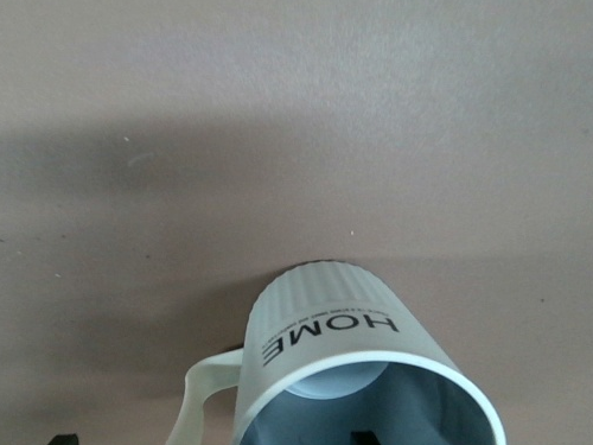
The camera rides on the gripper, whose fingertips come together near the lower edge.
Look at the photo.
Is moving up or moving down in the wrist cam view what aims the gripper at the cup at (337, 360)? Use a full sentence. From the wrist cam's viewpoint, getting the tool on the cup means going up.
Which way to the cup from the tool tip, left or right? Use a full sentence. The cup is positioned to the gripper's right.
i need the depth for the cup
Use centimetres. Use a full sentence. From where the picture was taken, the cup is about 13.1 cm away.
